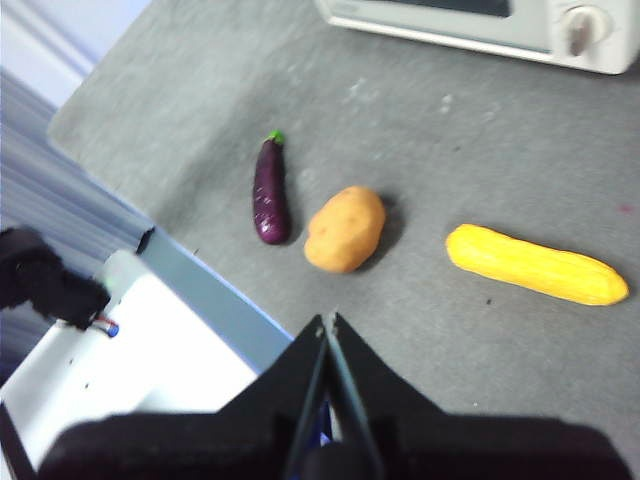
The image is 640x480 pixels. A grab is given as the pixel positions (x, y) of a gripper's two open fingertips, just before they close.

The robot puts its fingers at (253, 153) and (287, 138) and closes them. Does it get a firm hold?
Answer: No

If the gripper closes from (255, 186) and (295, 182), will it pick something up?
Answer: Yes

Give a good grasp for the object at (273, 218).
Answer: [[249, 220], [298, 184]]

